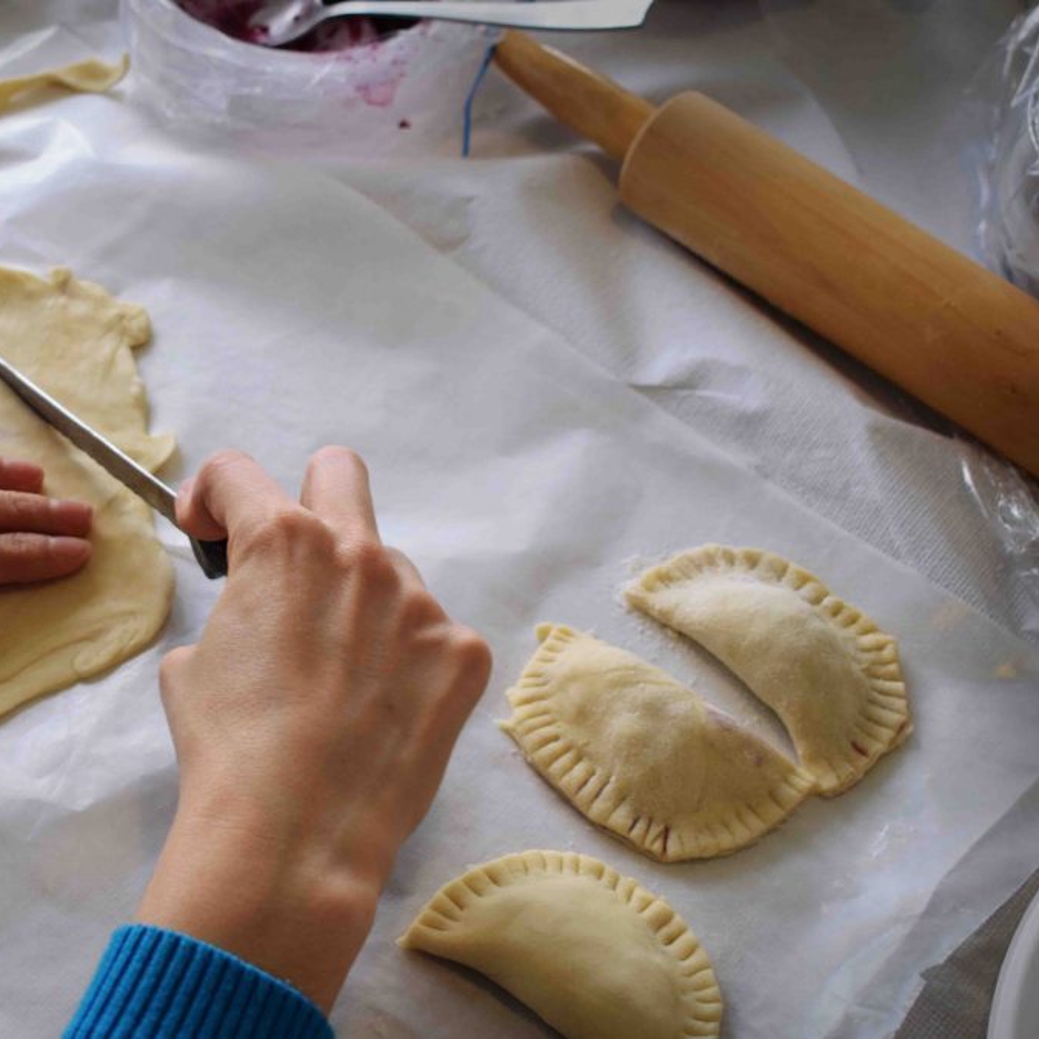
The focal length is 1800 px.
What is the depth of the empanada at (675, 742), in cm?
58.2
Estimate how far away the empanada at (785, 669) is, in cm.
60.4
